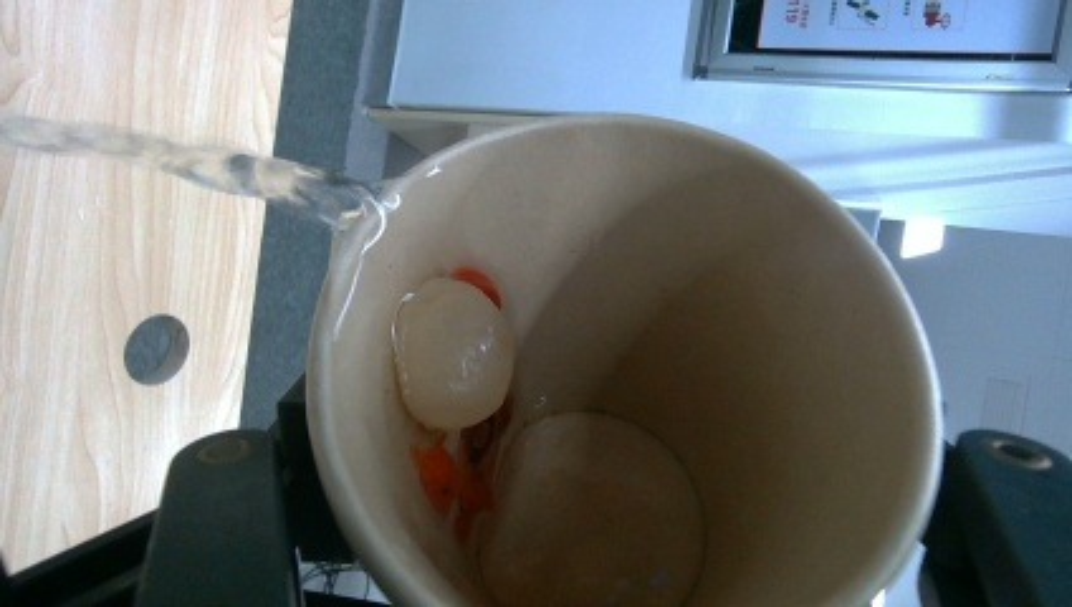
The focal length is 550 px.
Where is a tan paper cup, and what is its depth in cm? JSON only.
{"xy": [633, 367], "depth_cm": 14.1}
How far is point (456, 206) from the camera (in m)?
0.090
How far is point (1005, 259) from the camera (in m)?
1.763
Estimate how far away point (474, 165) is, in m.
0.087
